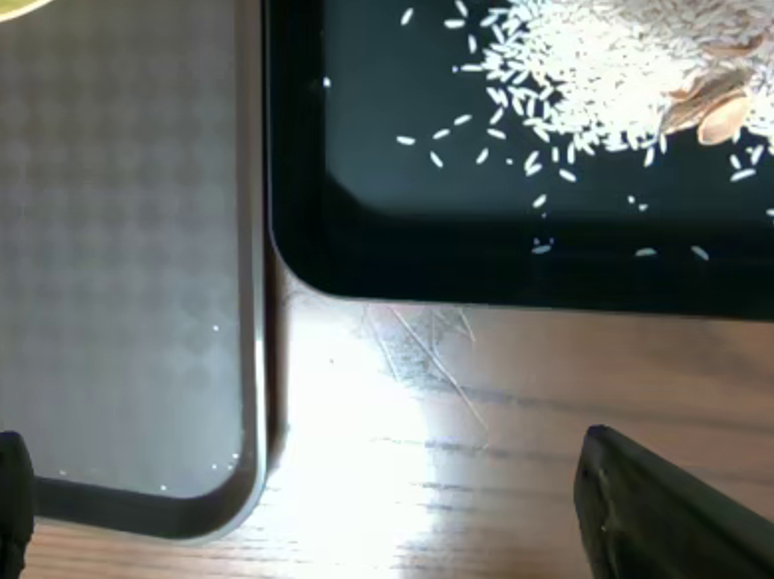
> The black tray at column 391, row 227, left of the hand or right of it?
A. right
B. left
A.
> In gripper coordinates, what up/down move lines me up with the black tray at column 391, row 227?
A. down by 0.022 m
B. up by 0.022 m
A.
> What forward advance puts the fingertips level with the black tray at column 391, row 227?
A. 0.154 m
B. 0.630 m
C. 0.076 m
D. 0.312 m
A.
